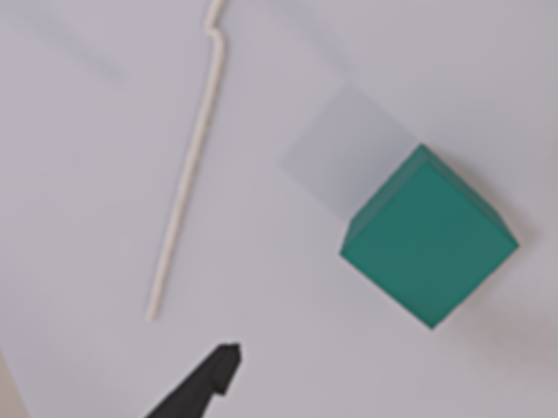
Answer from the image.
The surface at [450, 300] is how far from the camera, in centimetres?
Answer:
16.0
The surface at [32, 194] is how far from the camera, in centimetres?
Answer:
24.5
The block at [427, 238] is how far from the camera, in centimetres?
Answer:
15.6
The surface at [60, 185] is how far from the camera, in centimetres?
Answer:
23.8
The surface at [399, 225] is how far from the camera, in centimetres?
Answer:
15.8
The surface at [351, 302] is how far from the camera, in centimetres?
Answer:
21.7
